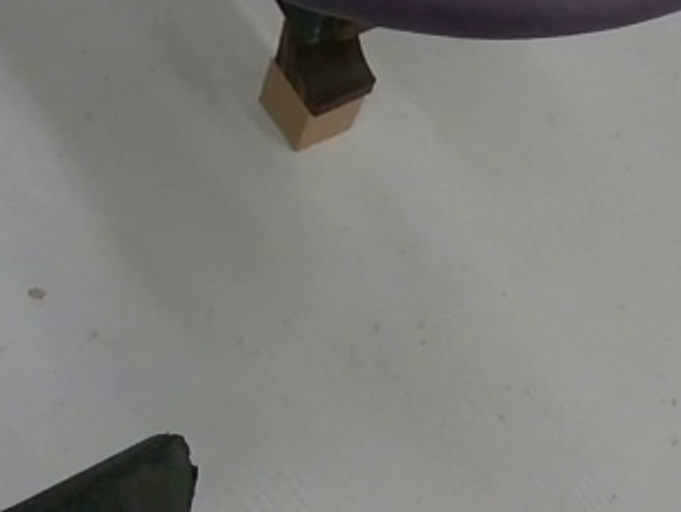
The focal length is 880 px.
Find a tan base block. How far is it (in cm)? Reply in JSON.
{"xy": [303, 128], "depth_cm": 36.0}
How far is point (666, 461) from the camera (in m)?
0.394
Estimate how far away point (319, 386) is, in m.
0.343
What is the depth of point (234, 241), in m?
0.351
